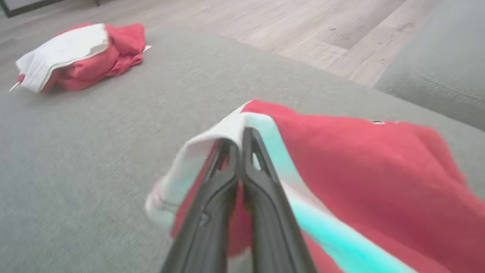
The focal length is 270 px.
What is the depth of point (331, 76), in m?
0.38
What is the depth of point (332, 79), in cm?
37.1
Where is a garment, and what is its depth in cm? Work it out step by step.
Position in the image: (92, 57)
Edge pixels: (71, 28), (93, 84)
Apparent size = √((93 − 71)² + (84 − 28)²) = 60 px
Actual size ≈ 8.7 cm
Depth = focal length × actual size / apparent size = 270 × 8.7 / 60 = 39.1 cm
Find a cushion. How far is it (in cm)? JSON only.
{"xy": [32, 177], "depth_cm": 26.8}
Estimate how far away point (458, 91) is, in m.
0.40
